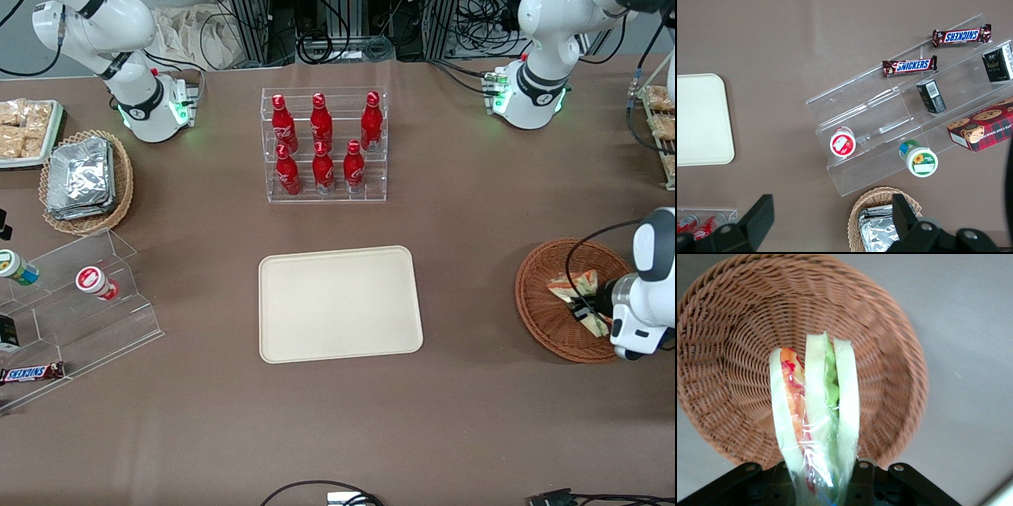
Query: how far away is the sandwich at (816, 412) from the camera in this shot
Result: The sandwich at (816, 412) has a depth from the camera of 10.2 centimeters.
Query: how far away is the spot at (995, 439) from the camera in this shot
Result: The spot at (995, 439) has a depth from the camera of 30.2 centimeters.
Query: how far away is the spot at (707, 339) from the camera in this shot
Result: The spot at (707, 339) has a depth from the camera of 24.1 centimeters.
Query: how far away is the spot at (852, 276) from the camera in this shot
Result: The spot at (852, 276) has a depth from the camera of 17.8 centimeters.
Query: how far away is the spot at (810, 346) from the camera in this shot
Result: The spot at (810, 346) has a depth from the camera of 11.3 centimeters.
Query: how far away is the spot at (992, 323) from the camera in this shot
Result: The spot at (992, 323) has a depth from the camera of 23.6 centimeters.
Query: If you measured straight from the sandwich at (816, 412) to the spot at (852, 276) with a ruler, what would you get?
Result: Measured point to point, the sandwich at (816, 412) and the spot at (852, 276) are 13.3 centimeters apart.
